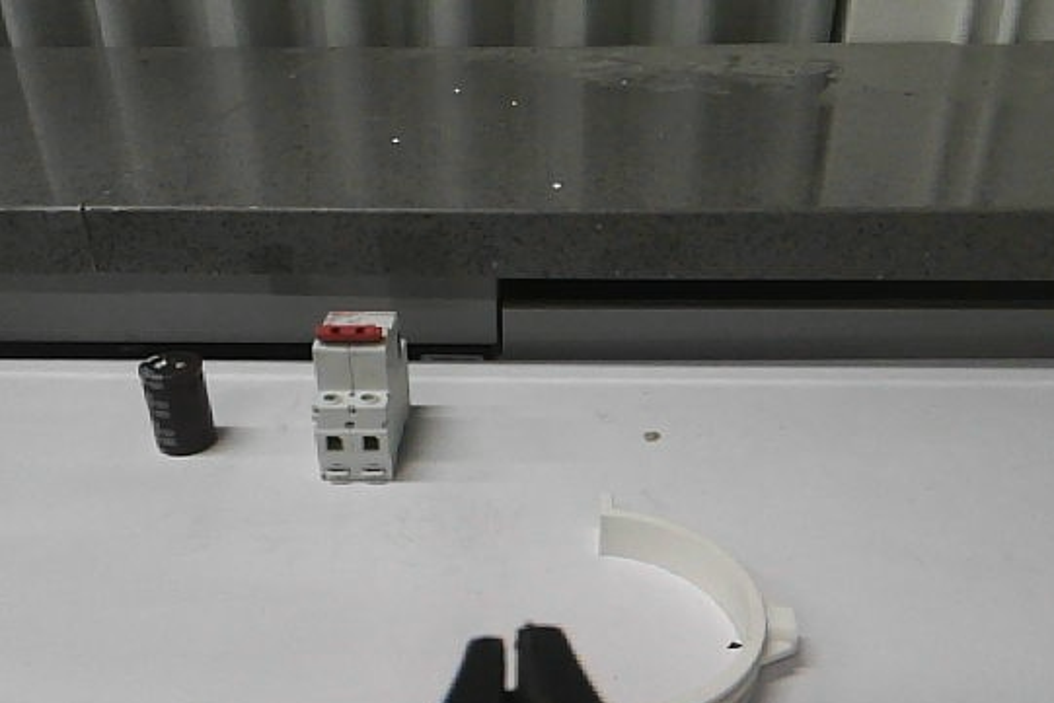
[request] Give an estimate of the overall length of the black cylinder at <174, 388>.
[reply] 5.2 cm.
[request] How wide is the black cylinder at <174, 388>, for grasping purposes?
[reply] 2.8 cm.
[request] Distance of the white breaker at <361, 407> relative to the black cylinder at <174, 388>?
[reply] 9.9 cm.
